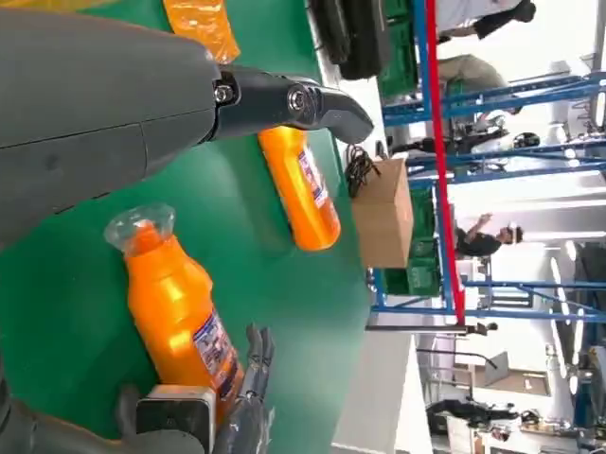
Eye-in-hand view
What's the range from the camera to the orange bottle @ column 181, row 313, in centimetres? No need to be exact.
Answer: approx. 34 centimetres
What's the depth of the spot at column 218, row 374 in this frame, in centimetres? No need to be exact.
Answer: approx. 36 centimetres
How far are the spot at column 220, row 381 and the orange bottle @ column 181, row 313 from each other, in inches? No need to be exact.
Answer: approx. 3 inches
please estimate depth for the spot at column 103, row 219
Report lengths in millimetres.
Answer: approx. 334 millimetres
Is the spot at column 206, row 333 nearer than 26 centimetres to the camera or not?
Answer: nope
